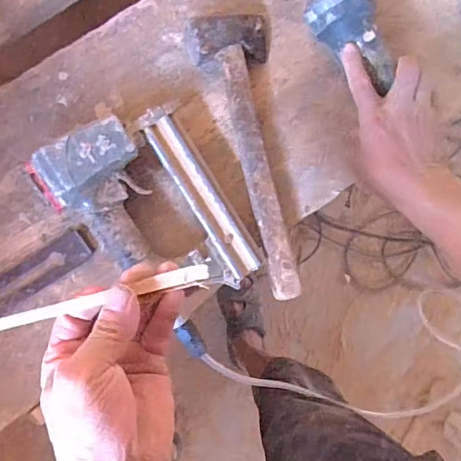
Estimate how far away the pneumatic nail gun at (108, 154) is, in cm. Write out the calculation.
Edges: (27, 164), (263, 258)
Physical span across the view ≈ 27.0 cm
Span in the image = √((263 - 27)² + (258 - 164)²) = 254 px
Focal length ≈ 480 px
Distance from the camera = focal length × physical span / span in the image = 480 × 27.0 / 254 = 51.0 cm
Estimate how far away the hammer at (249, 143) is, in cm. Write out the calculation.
Edges: (236, 14), (276, 299)
Physical span across the view ≈ 31.8 cm
Span in the image = √((276 - 236)² + (299 - 14)²) = 288 px
Distance from the camera = focal length × physical span / span in the image = 480 × 31.8 / 288 = 53.0 cm
